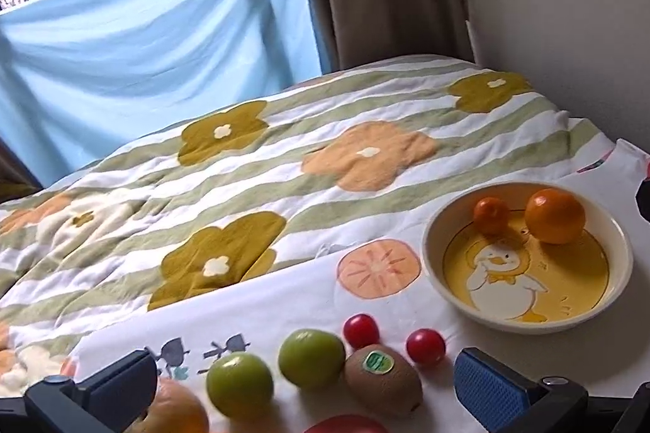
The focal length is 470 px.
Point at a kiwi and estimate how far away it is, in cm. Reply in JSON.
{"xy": [382, 381], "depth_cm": 32.9}
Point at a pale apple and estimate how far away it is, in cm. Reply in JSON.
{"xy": [173, 415], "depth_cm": 32.2}
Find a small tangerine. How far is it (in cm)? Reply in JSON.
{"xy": [491, 215], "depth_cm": 44.1}
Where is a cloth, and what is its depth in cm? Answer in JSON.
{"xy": [533, 352], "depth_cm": 34.6}
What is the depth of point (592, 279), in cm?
37.3
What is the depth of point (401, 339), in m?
0.395
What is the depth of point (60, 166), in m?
1.630
